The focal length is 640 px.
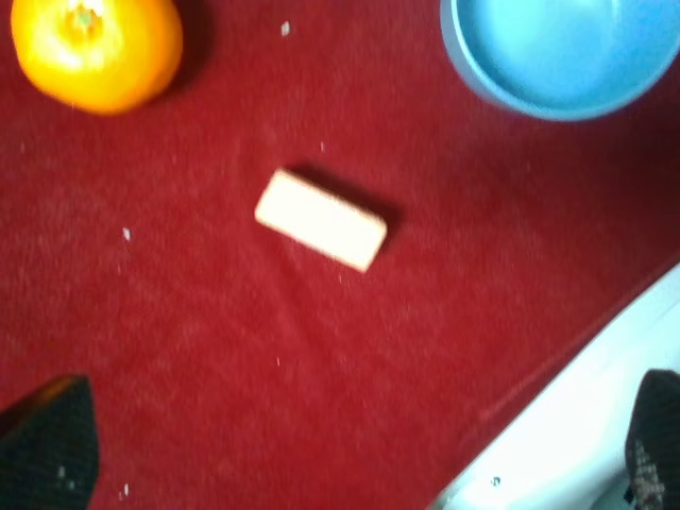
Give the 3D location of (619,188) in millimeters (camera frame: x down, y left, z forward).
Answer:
(-40, -156, 370)

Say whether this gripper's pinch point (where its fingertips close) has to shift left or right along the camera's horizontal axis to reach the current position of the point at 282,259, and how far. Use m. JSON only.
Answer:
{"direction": "left", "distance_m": 0.040}

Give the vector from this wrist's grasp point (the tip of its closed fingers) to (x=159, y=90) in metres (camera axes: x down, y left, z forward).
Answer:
(-0.113, 0.095, 0.195)

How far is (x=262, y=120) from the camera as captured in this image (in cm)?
34.8

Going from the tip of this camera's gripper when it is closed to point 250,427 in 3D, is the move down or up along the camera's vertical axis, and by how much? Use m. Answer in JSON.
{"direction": "down", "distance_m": 0.070}

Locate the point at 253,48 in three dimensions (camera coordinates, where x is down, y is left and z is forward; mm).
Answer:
(-111, 49, 341)

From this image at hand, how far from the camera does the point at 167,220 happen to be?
35.5 centimetres

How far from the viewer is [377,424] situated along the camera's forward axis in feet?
1.270

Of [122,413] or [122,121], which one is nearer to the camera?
[122,121]

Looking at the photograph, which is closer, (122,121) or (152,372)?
(122,121)

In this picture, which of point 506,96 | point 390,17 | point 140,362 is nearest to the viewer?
point 506,96

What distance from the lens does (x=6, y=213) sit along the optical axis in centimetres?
34.9

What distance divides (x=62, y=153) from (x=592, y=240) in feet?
0.977

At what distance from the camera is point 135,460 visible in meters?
0.381

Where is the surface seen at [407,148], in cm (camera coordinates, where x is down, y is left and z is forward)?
(-6.1, -3.4, 35.6)

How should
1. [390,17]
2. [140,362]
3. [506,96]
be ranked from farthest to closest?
[140,362]
[390,17]
[506,96]

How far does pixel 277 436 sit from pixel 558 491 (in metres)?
0.178

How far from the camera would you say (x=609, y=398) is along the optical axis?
1.297ft

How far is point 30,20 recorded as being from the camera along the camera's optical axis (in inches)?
11.18

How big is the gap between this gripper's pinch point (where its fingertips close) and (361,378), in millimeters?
260

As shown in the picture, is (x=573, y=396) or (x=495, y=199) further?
(x=573, y=396)

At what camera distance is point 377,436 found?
0.388m

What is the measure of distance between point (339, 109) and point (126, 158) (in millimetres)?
117

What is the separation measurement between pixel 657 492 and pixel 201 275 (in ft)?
0.938

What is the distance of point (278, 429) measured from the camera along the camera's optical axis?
1.258 feet

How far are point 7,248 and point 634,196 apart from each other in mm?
350

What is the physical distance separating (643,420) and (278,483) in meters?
0.309
